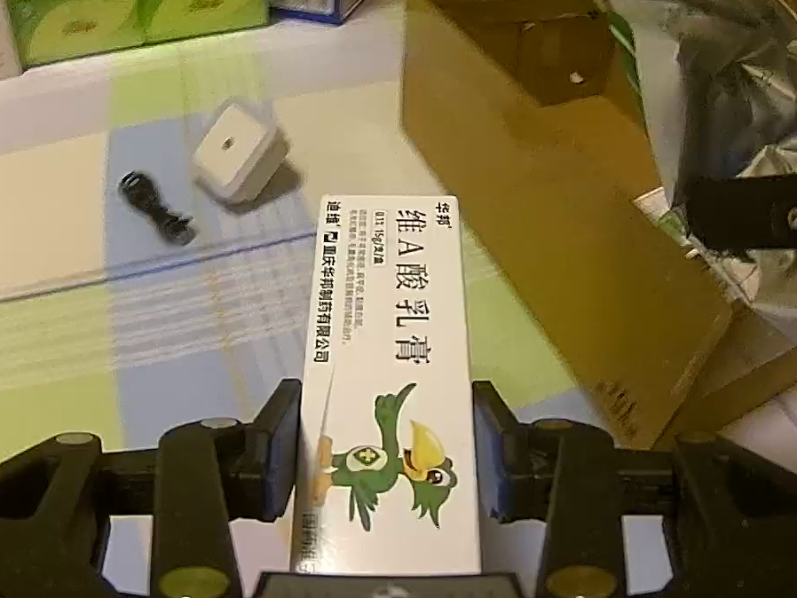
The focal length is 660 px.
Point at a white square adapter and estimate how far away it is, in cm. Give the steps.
Pixel: (236, 150)
Edge pixels: (212, 197), (267, 112)
Span in pixels = sqrt((267 - 212)^2 + (197 - 112)^2) = 101 px
Physical span: about 7.0 cm
Depth = focal length * physical span / span in pixels = 660 * 7.0 / 101 = 45.7 cm
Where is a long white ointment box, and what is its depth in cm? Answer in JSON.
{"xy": [394, 345], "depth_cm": 14.8}
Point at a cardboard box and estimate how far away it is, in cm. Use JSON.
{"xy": [545, 168], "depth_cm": 33.6}
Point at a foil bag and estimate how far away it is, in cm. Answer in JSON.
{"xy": [758, 97], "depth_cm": 14.7}
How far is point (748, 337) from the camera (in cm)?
25.2
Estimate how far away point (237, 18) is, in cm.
64.5
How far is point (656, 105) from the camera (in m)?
0.159
